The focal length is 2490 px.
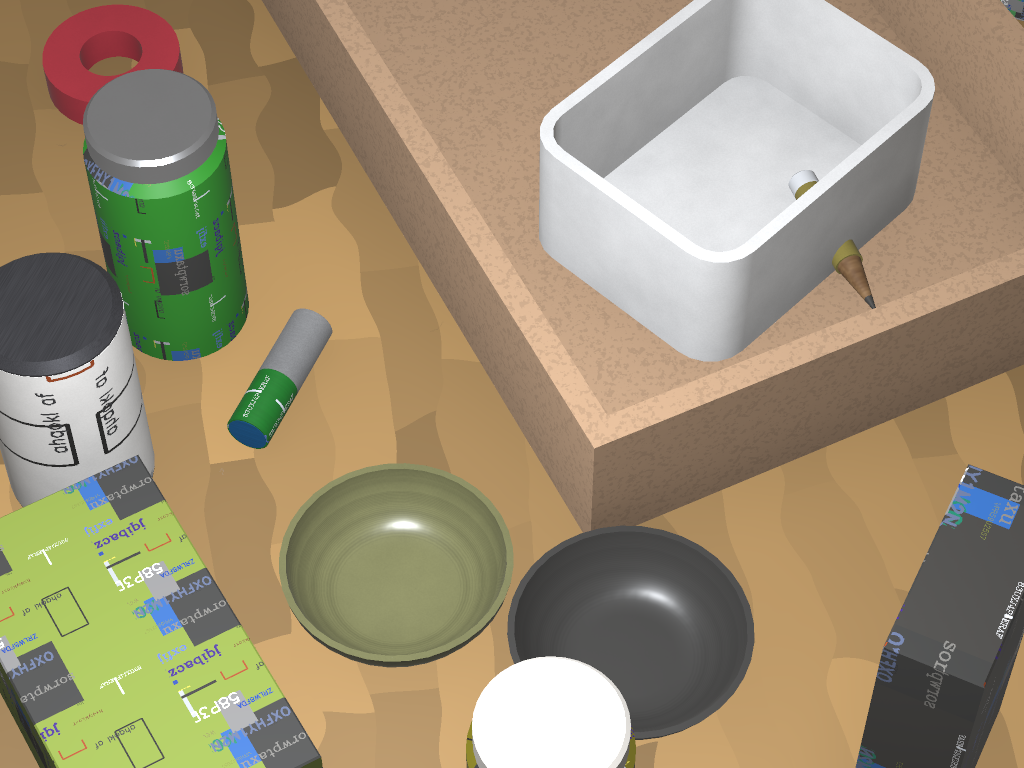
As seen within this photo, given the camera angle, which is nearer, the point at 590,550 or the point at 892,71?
the point at 590,550

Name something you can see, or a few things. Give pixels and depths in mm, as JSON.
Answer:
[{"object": "bowl", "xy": [639, 621], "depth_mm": 1088}, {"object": "jar", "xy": [166, 212], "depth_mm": 1086}]

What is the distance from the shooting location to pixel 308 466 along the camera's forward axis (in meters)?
1.142

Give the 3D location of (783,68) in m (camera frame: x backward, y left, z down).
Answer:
(-1.260, -0.137, -0.160)

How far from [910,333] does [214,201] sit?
1.030ft

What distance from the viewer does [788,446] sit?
1.132 m

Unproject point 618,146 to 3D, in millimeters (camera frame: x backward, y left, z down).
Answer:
(-1231, -53, -117)

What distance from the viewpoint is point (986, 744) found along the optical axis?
41.58 inches

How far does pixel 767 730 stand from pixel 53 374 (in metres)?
0.336

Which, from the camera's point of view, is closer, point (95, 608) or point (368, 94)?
point (95, 608)

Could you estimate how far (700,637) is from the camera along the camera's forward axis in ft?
3.546

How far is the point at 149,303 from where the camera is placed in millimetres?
1138

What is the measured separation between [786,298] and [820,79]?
130 mm

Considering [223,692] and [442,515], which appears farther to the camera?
[442,515]

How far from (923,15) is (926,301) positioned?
22.3 centimetres

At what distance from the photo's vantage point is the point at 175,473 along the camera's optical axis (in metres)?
1.140

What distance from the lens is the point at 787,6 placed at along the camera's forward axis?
1.227 metres

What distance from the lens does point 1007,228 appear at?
122.3 cm
